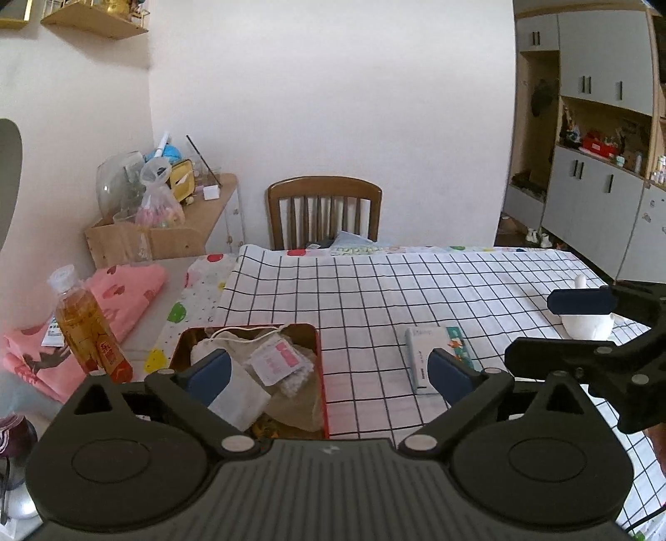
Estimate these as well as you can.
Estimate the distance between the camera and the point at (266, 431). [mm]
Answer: About 302 millimetres
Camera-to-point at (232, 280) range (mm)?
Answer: About 573 millimetres
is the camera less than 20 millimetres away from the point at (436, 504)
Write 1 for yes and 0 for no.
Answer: 0
